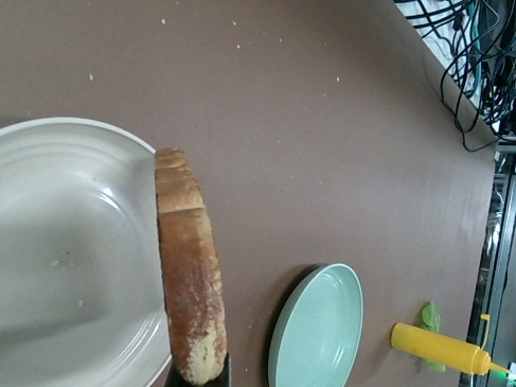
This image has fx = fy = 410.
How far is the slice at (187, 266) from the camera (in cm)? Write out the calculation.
True size ≈ 1.8 cm
Edges: (162, 269), (218, 263)
Size in pixels = √((218 − 162)² + (269 − 263)²) = 56 px
Depth = focal length × true size ÷ size in pixels = 410 × 1.8 ÷ 56 = 13.2 cm
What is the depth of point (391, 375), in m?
0.789
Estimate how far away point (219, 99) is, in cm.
35.0
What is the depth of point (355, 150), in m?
0.550
